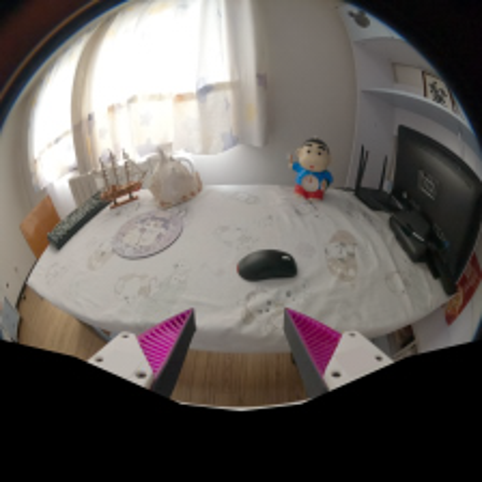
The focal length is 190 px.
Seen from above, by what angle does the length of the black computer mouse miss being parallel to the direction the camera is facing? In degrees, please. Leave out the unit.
90
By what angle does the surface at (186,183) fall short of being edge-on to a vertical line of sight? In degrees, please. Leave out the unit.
5
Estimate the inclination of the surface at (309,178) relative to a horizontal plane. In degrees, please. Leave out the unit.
89
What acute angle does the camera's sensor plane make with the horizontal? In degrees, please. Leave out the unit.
49
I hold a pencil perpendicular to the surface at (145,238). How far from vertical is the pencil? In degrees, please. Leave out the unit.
2
